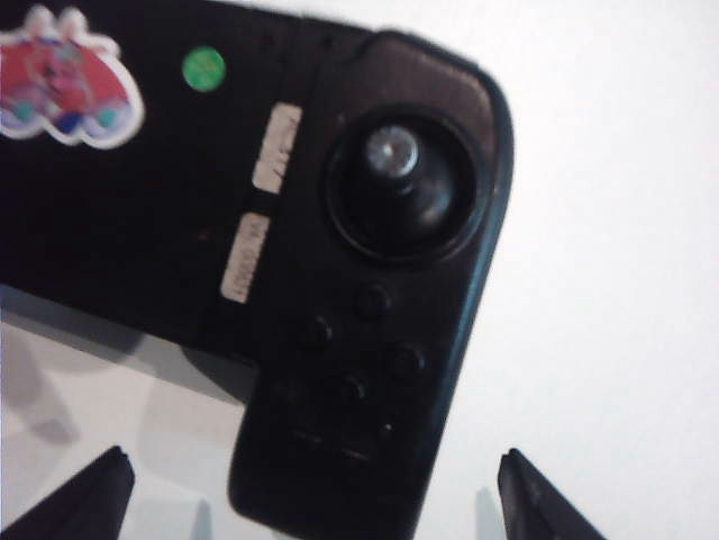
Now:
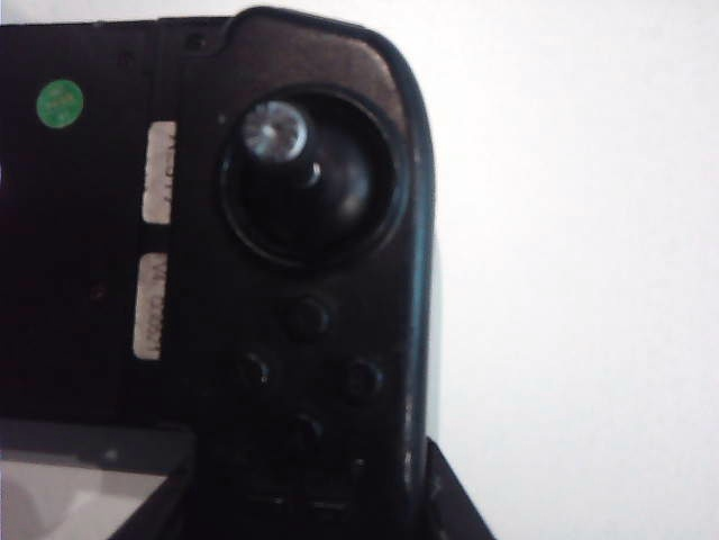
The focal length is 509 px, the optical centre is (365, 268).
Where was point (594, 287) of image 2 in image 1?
out of view
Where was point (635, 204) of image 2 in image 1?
out of view
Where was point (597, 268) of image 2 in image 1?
out of view
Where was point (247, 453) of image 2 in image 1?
moved
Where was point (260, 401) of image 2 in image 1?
moved
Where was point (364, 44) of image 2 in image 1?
moved
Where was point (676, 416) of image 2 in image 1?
out of view
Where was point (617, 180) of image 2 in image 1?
out of view
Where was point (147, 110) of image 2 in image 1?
moved
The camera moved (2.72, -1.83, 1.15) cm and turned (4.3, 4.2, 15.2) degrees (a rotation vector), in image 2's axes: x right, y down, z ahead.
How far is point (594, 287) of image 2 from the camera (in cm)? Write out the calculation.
Same point in image 1: out of view, so can't triangulate
Depth by eye ≈ 11.8 cm
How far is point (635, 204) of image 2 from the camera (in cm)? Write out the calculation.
Same point in image 1: out of view, so can't triangulate
Depth by eye ≈ 11.7 cm
